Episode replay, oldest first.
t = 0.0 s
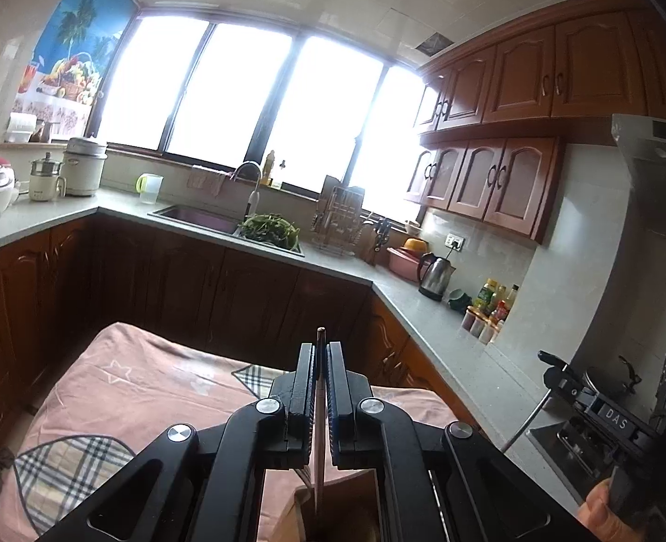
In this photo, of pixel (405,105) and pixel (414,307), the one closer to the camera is pixel (414,307).
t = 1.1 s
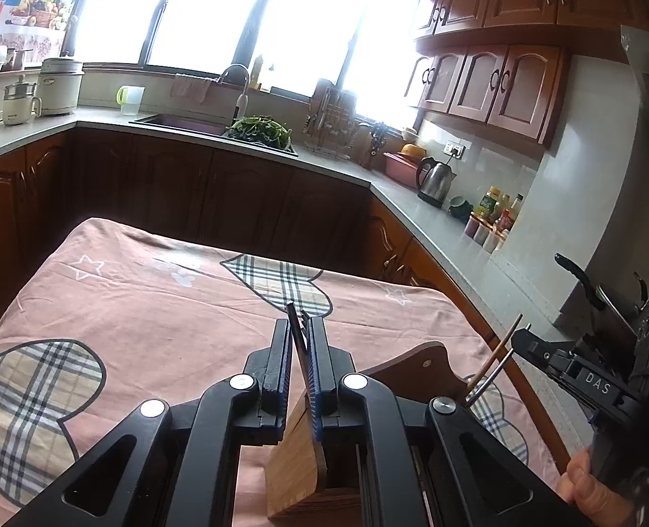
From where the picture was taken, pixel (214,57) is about 144 centimetres away.
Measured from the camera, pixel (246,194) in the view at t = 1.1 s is 123 centimetres away.
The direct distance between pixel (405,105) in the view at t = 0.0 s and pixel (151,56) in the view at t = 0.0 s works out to 202 centimetres.
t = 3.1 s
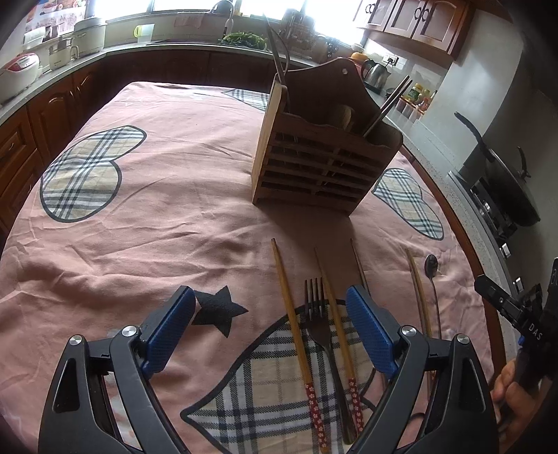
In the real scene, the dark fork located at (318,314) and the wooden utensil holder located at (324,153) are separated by 16 centimetres, point to point.
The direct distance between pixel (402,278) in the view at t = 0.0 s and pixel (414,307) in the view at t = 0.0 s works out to 52 centimetres.
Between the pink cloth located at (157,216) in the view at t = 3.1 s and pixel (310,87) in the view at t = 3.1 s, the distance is 22 centimetres.
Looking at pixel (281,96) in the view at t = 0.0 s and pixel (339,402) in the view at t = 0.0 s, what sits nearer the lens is pixel (339,402) in the view at t = 0.0 s.
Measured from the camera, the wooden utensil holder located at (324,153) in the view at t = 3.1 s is 21 centimetres away.
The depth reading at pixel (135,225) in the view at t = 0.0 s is 110 centimetres.
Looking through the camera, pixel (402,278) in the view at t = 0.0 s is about 175 centimetres away.
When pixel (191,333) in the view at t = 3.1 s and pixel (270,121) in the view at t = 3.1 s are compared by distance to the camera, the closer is pixel (191,333) in the view at t = 3.1 s.
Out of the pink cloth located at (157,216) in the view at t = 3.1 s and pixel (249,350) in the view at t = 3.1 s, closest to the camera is pixel (249,350) in the view at t = 3.1 s.
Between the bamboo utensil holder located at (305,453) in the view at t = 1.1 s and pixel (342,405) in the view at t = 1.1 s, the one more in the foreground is pixel (342,405) in the view at t = 1.1 s.
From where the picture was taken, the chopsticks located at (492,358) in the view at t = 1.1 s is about 21 centimetres away.
